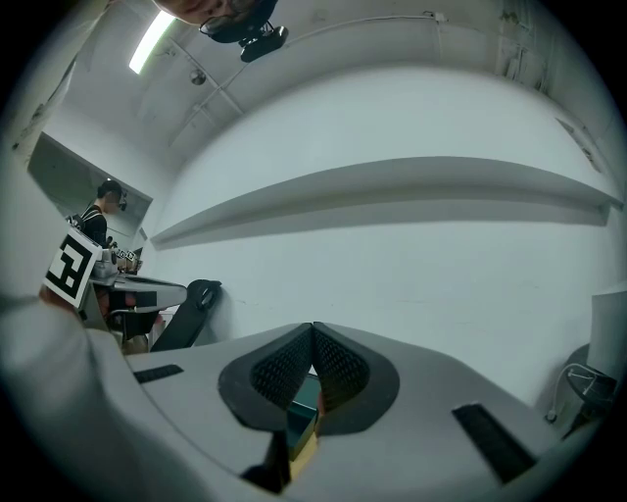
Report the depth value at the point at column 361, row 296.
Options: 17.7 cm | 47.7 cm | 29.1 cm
47.7 cm
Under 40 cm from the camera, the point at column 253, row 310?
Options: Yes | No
No
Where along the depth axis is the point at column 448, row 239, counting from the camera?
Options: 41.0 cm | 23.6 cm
41.0 cm
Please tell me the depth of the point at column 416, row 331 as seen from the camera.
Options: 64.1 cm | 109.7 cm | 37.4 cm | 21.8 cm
37.4 cm
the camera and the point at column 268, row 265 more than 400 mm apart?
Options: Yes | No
Yes
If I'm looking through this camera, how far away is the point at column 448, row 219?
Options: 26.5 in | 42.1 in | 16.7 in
16.7 in
